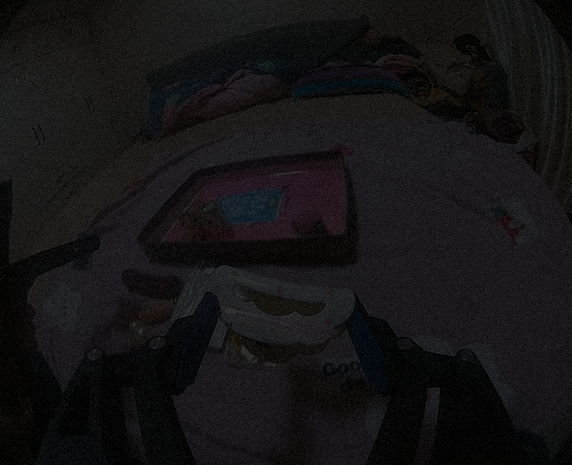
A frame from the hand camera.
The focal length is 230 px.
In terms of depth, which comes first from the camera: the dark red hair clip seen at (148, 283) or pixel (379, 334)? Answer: Pixel (379, 334).
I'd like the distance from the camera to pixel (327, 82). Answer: 99.2 centimetres.
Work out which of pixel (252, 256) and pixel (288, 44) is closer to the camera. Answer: Pixel (252, 256).
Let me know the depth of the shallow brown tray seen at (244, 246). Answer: 25.6 centimetres.
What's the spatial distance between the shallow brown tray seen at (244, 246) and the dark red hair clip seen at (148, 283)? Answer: 14.9 centimetres.
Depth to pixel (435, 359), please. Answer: 6.2 centimetres.
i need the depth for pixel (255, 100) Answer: 118.6 centimetres.
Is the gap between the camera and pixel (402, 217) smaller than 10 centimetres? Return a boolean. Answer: False
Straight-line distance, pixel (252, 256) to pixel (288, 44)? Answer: 205.0 centimetres.
